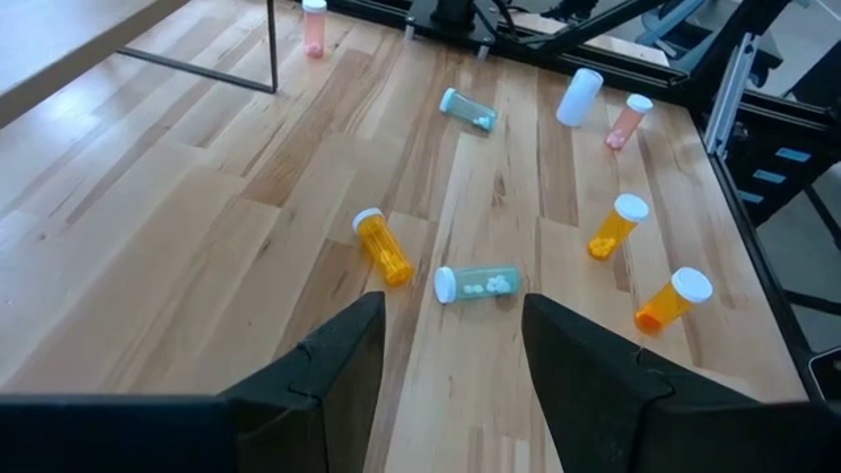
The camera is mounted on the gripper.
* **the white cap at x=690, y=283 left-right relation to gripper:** right
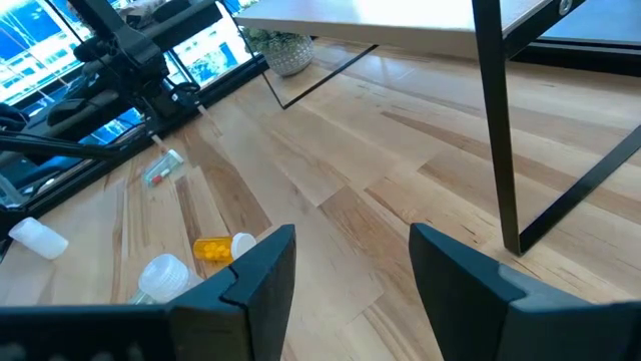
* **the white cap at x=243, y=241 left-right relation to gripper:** left
